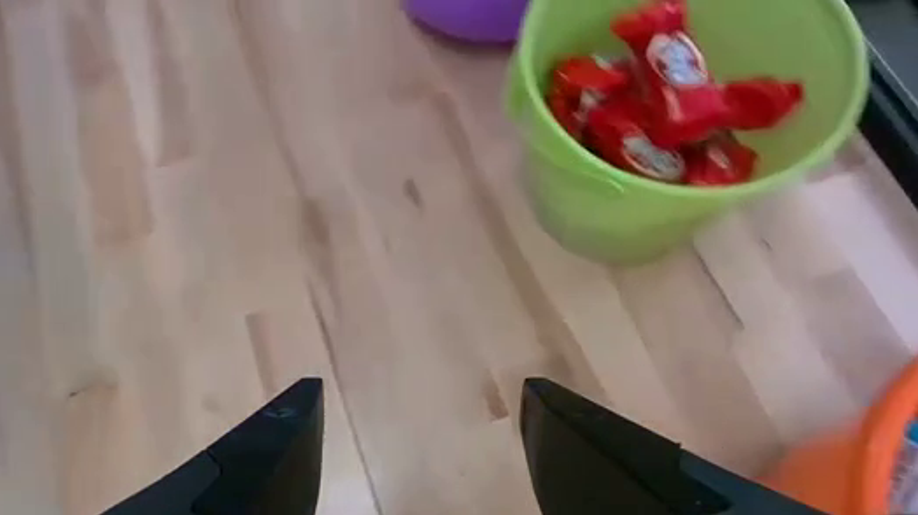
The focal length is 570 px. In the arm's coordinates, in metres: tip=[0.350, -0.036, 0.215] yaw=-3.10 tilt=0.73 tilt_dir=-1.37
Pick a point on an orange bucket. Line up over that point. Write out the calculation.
Orange bucket: pixel (834, 472)
Spot straight below the gripper: (460, 486)
Error right in the image ≈ 0.137 m
Error up in the image ≈ -0.003 m
Image right, in the arm's axes = (cos(yaw), sin(yaw)) = (cos(-3.10), sin(-3.10)) = (-0.999, -0.042)
Image up, in the arm's axes = (-sin(yaw), cos(yaw)) = (0.042, -0.999)
Move = error right · image right + error up · image up = 0.137 · (-0.999, -0.042) + (-0.003) · (0.042, -0.999) = (-0.137, -0.003) m
Target = tip + move = (0.350, -0.036) + (-0.137, -0.003) = (0.213, -0.039) m
Distance to move = √((-0.137)² + (-0.003)²) = 0.137 m
Lined up before moving (within 0.02 m)? 0.137 ≥ 0.02, so no
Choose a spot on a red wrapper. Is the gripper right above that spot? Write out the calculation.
Red wrapper: pixel (761, 98)
Spot straight below the gripper: (460, 486)
Error right in the image ≈ 0.156 m
Error up in the image ≈ 0.174 m
Image right, in the arm's axes = (cos(yaw), sin(yaw)) = (cos(-3.10), sin(-3.10)) = (-0.999, -0.042)
Image up, in the arm's axes = (-sin(yaw), cos(yaw)) = (0.042, -0.999)
Move = error right · image right + error up · image up = 0.156 · (-0.999, -0.042) + 0.174 · (0.042, -0.999) = (-0.149, -0.180) m
Target = tip + move = (0.350, -0.036) + (-0.149, -0.180) = (0.201, -0.216) m
Distance to move = √((-0.149)² + (-0.180)²) = 0.234 m
Lined up (within 0.02 m)? 0.234 ≥ 0.02, so no
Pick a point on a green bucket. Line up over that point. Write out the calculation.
Green bucket: pixel (617, 216)
Spot straight below the gripper: (460, 486)
Error right in the image ≈ 0.082 m
Error up in the image ≈ 0.118 m
Image right, in the arm's axes = (cos(yaw), sin(yaw)) = (cos(-3.10), sin(-3.10)) = (-0.999, -0.042)
Image up, in the arm's axes = (-sin(yaw), cos(yaw)) = (0.042, -0.999)
Move = error right · image right + error up · image up = 0.082 · (-0.999, -0.042) + 0.118 · (0.042, -0.999) = (-0.077, -0.121) m
Target = tip + move = (0.350, -0.036) + (-0.077, -0.121) = (0.273, -0.157) m
Distance to move = √((-0.077)² + (-0.121)²) = 0.143 m
Lined up before moving (within 0.02 m)? 0.143 ≥ 0.02, so no
